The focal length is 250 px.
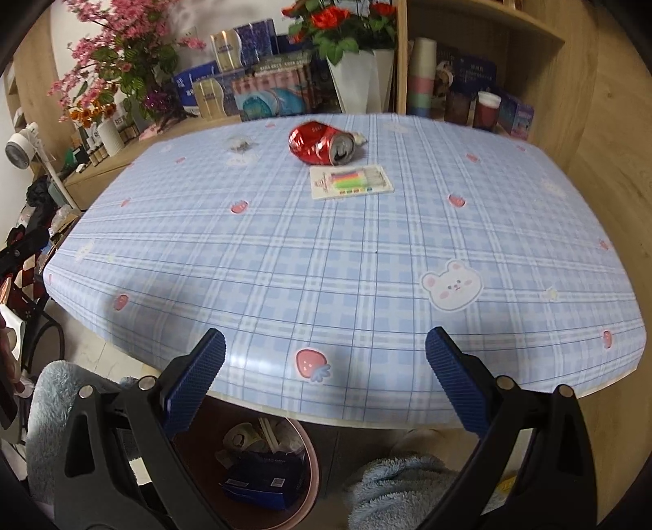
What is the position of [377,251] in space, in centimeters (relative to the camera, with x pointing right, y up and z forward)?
(5.2, 1.0, 25.6)

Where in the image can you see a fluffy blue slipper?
(399, 485)

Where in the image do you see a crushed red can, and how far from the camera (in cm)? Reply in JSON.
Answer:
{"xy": [321, 142], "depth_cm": 33.3}

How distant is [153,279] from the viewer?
0.26 m

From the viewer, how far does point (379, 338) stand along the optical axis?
19.8 cm

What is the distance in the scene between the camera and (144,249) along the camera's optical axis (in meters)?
0.29

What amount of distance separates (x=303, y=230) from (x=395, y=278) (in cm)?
11.7

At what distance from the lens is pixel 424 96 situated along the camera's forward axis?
484mm

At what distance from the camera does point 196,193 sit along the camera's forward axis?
365 millimetres

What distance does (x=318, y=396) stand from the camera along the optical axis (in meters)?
0.18

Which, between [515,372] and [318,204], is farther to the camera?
[318,204]

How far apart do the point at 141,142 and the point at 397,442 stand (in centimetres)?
143.5

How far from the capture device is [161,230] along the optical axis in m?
0.32

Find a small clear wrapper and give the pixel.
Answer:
[240, 145]

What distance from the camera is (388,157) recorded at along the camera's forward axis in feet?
1.24

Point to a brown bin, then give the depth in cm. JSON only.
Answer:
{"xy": [260, 461], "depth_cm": 36.6}

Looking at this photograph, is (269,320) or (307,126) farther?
(307,126)

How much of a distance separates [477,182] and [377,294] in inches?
10.37

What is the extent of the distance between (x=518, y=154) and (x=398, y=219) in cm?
41.0

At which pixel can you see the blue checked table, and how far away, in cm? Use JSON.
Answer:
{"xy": [366, 253], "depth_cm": 25.6}

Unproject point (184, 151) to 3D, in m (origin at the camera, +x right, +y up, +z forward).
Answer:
(-0.348, 0.270, 0.504)

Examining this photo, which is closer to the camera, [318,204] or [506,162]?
[318,204]
